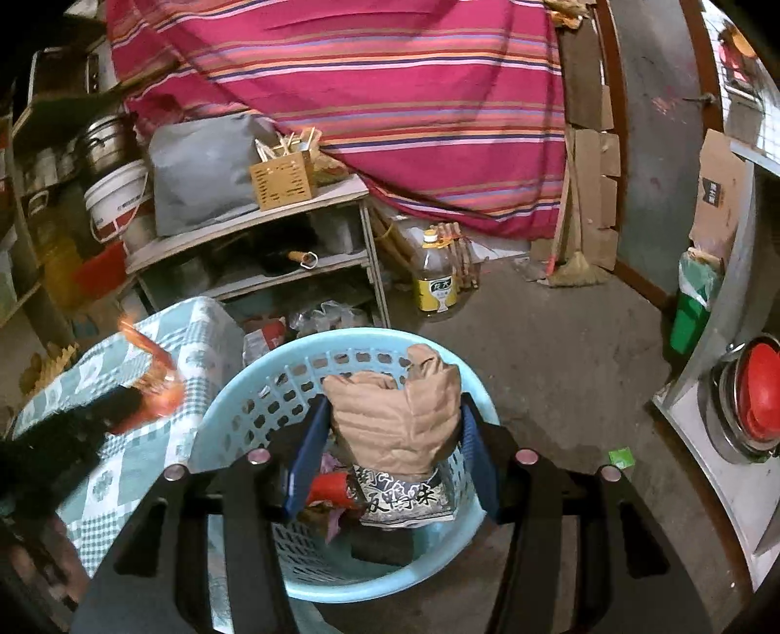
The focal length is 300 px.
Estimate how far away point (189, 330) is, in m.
0.398
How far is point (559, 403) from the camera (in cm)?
76.1
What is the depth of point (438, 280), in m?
1.049
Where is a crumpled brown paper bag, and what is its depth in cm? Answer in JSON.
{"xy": [400, 415], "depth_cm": 10.2}
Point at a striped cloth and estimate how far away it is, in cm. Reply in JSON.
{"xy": [390, 108], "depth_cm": 86.7}
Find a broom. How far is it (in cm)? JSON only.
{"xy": [575, 273], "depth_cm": 119.4}
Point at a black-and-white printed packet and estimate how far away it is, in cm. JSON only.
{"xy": [405, 498], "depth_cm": 25.8}
